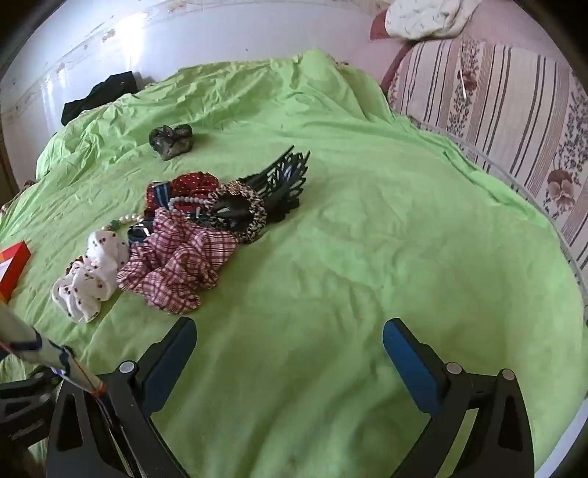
depth of point x=308, y=306
1. 142 millimetres 2. 81 millimetres 3. 46 millimetres 4. 26 millimetres
Answer:
1
From the camera's viewpoint, is point x=386, y=132 closer in than point x=232, y=120?
1. Yes 2. No
Answer:
1
Need depth of point x=296, y=435 from the camera.
1. 39 millimetres 2. 82 millimetres
Answer:
2
Check whether point x=286, y=157 lies at a greater depth than point x=421, y=348.
1. No 2. Yes
Answer:
2
